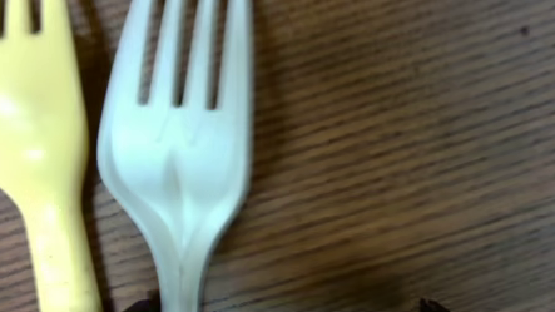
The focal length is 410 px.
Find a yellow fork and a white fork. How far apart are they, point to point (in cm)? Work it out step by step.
Yellow fork: at (15, 113), depth ≈ 7.7 cm
White fork: at (173, 149), depth ≈ 8.3 cm
Difference across the image ≈ 2.9 cm
Depth difference = 8.3 - 7.7 = 0.6 cm
Distance = √(difference across the image² + depth difference²) = √(2.9² + 0.6²) = 3.0 cm
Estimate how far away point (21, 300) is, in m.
0.097
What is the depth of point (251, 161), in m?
0.088
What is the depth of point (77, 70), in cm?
7.9
